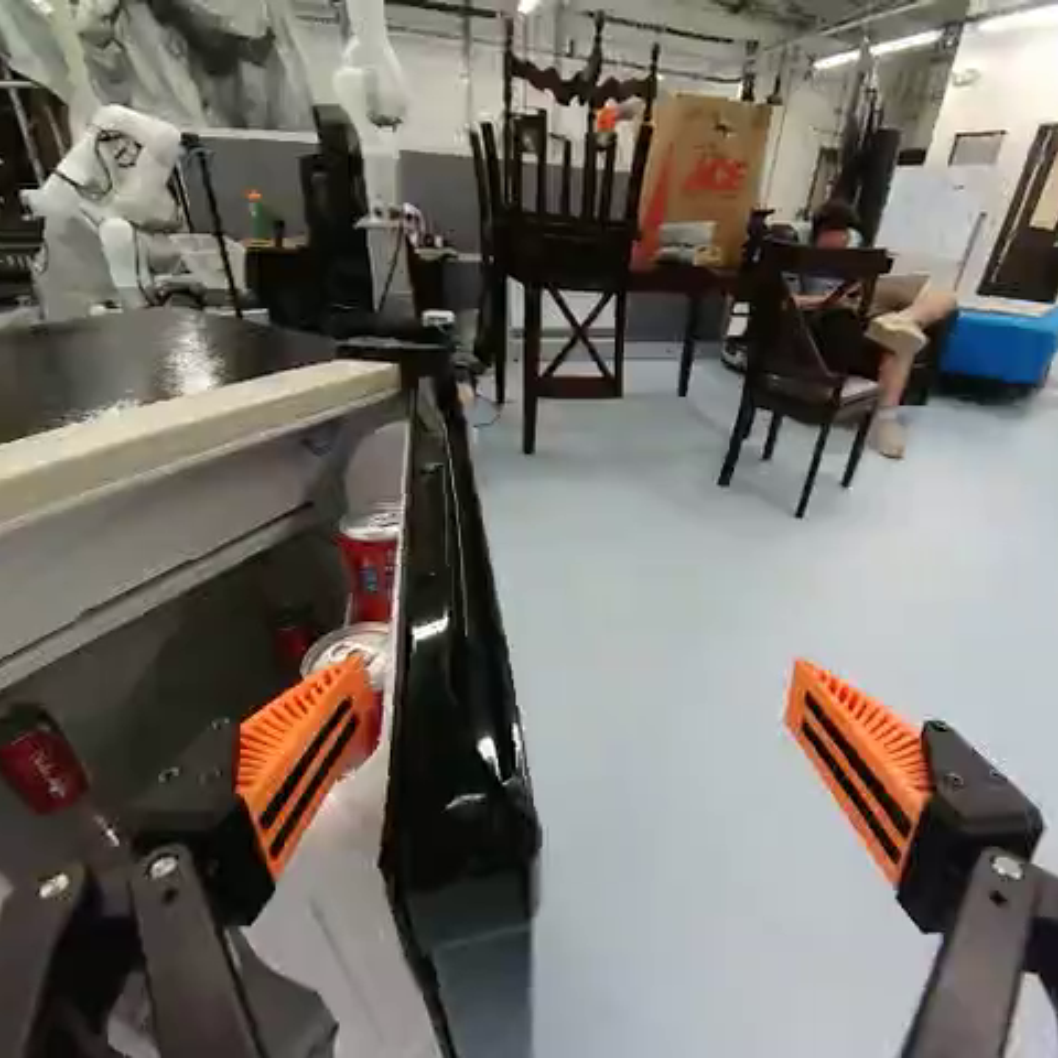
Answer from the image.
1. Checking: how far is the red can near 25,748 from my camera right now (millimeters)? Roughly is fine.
approx. 464 millimeters
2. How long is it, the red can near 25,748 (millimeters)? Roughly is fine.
approx. 109 millimeters
